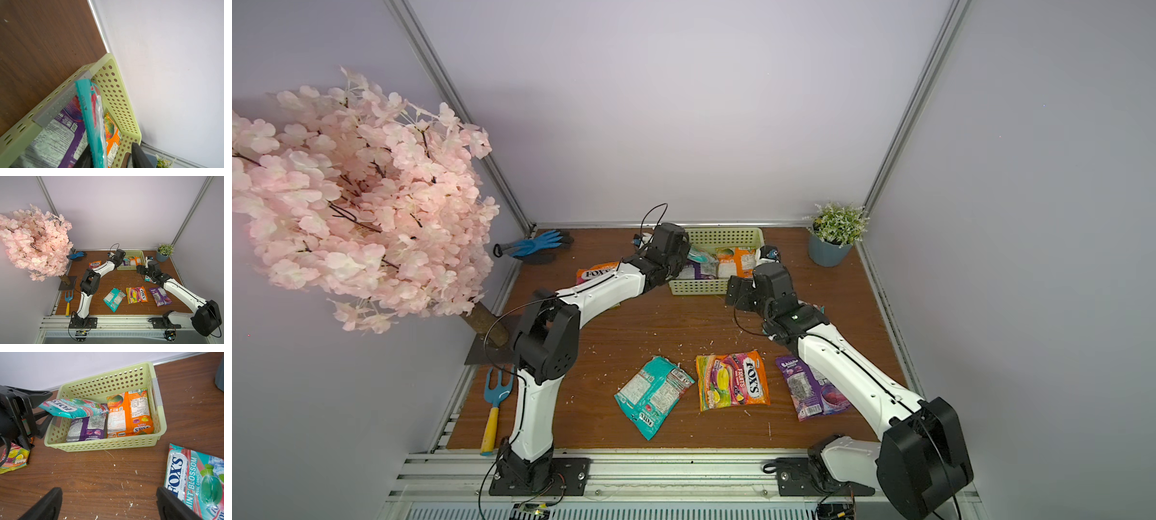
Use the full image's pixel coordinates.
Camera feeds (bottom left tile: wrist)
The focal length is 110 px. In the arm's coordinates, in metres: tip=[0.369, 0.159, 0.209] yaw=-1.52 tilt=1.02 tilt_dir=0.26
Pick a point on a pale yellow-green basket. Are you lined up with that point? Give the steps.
Pale yellow-green basket: at (104, 443)
Spot straight below the gripper: (129, 497)
Error right in the picture ≈ -0.042 m
Error up in the picture ≈ 0.106 m
Picture right, in the arm's axes = (cos(yaw), sin(yaw)) = (cos(-1.52), sin(-1.52)) = (0.051, -0.999)
Picture up, in the arm's axes = (-sin(yaw), cos(yaw)) = (0.999, 0.051)
Move = error right * picture right + error up * picture up = -0.042 * (0.051, -0.999) + 0.106 * (0.999, 0.051) = (0.104, 0.047) m
Target = tip + move = (0.369, 0.159) + (0.104, 0.047) = (0.473, 0.206) m
Length of the move = sqrt(0.104^2 + 0.047^2) = 0.114 m
Lined up (within 0.02 m)? 0.114 >= 0.02, so no
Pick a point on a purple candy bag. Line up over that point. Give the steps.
Purple candy bag: at (87, 428)
Spot straight below the gripper: (129, 497)
Error right in the picture ≈ -0.101 m
Error up in the picture ≈ 0.168 m
Picture right, in the arm's axes = (cos(yaw), sin(yaw)) = (cos(-1.52), sin(-1.52)) = (0.051, -0.999)
Picture up, in the arm's axes = (-sin(yaw), cos(yaw)) = (0.999, 0.051)
Move = error right * picture right + error up * picture up = -0.101 * (0.051, -0.999) + 0.168 * (0.999, 0.051) = (0.163, 0.109) m
Target = tip + move = (0.369, 0.159) + (0.163, 0.109) = (0.532, 0.268) m
Length of the move = sqrt(0.163^2 + 0.109^2) = 0.196 m
Lined up already (within 0.02 m)? 0.196 >= 0.02, so no
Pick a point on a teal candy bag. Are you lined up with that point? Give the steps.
Teal candy bag: at (75, 408)
Spot straight below the gripper: (129, 497)
Error right in the picture ≈ -0.118 m
Error up in the picture ≈ 0.207 m
Picture right, in the arm's axes = (cos(yaw), sin(yaw)) = (cos(-1.52), sin(-1.52)) = (0.051, -0.999)
Picture up, in the arm's axes = (-sin(yaw), cos(yaw)) = (0.999, 0.051)
Move = error right * picture right + error up * picture up = -0.118 * (0.051, -0.999) + 0.207 * (0.999, 0.051) = (0.201, 0.128) m
Target = tip + move = (0.369, 0.159) + (0.201, 0.128) = (0.570, 0.287) m
Length of the move = sqrt(0.201^2 + 0.128^2) = 0.238 m
Lined up (within 0.02 m)? 0.238 >= 0.02, so no
